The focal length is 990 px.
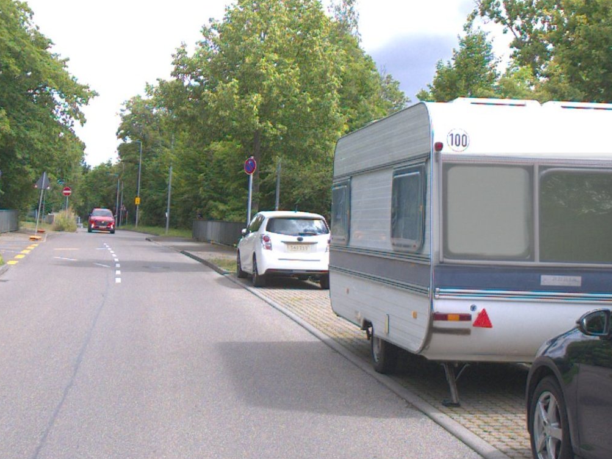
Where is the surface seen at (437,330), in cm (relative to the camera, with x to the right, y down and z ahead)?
(105, 77, 805)

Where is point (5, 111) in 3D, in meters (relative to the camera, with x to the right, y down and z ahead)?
(-13.50, -5.06, 43.36)

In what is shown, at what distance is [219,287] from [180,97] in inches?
315

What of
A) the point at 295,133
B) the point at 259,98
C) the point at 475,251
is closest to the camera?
the point at 475,251

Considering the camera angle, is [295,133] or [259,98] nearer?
[259,98]

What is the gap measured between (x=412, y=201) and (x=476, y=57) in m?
15.9

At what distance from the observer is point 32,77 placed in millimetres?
54503

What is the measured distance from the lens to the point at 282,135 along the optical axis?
27707 mm

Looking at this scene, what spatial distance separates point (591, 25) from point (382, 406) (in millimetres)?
9018

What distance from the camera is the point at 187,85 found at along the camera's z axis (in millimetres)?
28053

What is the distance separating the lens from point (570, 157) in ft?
26.9

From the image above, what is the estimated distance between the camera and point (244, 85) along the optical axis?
27678 millimetres

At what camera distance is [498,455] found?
22.7 feet

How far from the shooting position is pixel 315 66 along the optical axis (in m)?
27.9

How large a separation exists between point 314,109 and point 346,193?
1603cm

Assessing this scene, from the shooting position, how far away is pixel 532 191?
820 cm

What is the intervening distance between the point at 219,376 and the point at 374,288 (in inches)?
70.7

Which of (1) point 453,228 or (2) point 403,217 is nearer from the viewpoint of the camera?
(1) point 453,228

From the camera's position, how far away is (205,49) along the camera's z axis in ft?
91.9

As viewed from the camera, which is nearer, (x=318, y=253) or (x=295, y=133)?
(x=318, y=253)

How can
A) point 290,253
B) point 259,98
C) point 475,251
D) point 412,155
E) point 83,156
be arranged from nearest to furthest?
point 475,251 → point 412,155 → point 290,253 → point 259,98 → point 83,156

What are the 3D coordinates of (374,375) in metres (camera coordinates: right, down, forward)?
(0.69, 1.40, 10.04)

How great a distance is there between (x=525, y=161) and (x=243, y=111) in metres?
19.1
